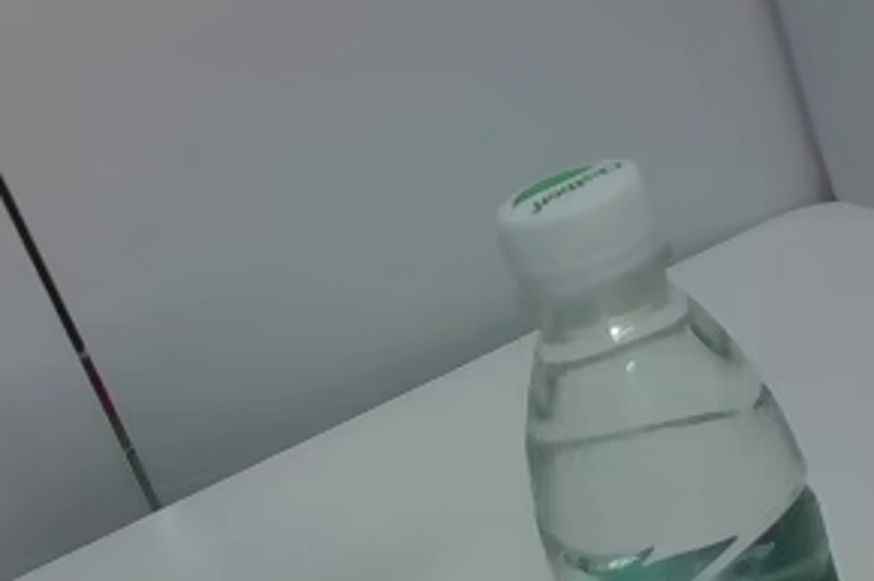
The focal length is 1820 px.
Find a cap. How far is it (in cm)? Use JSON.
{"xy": [580, 227], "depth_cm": 35.4}
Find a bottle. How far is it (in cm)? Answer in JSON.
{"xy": [682, 525], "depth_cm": 37.2}
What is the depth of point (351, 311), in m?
0.84
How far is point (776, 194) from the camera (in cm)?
87.3
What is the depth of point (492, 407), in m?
0.78
